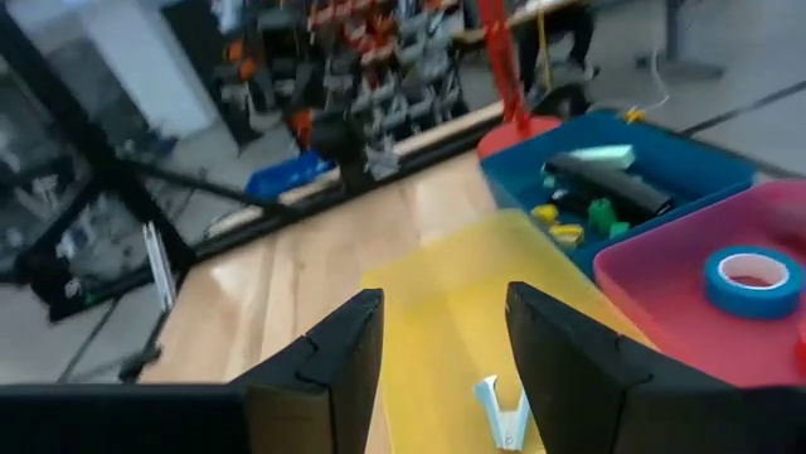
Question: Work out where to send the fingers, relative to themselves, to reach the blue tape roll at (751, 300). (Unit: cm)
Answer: right by 25.9 centimeters, then down by 10.7 centimeters, then forward by 18.0 centimeters

